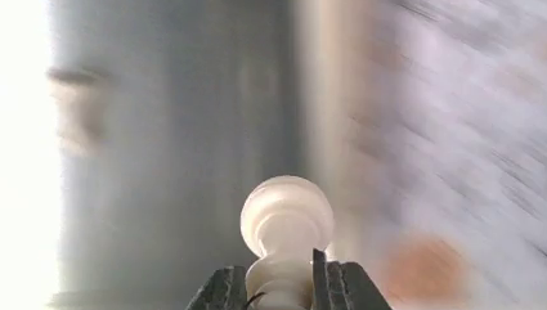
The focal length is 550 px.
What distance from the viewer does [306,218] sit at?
118 millimetres

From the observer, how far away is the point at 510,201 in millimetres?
225

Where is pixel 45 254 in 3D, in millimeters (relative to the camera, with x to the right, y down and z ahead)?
(-86, 37, 213)

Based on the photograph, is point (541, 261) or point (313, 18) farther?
point (541, 261)

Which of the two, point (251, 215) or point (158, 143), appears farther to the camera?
point (158, 143)

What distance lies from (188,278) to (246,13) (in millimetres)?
104

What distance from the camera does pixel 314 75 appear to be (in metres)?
0.201

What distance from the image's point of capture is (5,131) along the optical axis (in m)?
0.197

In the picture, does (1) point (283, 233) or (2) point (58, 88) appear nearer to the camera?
(1) point (283, 233)

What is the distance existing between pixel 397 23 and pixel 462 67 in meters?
0.031

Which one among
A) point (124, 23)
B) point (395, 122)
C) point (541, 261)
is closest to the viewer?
point (124, 23)

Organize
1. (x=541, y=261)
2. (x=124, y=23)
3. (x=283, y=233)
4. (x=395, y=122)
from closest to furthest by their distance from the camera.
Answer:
(x=283, y=233) → (x=124, y=23) → (x=395, y=122) → (x=541, y=261)

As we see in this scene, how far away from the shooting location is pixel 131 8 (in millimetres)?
188

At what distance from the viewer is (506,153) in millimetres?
219

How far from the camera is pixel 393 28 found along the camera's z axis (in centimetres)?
20.0

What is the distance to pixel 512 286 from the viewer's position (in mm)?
237

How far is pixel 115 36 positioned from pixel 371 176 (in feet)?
0.359

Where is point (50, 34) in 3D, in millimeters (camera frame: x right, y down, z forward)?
(-77, -42, 188)

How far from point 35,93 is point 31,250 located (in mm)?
60

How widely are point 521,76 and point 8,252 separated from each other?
20.6 cm

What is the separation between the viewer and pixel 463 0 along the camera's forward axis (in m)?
0.199

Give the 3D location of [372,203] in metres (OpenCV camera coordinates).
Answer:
(0.039, 0.019, 0.221)

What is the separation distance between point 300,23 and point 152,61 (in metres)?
0.054
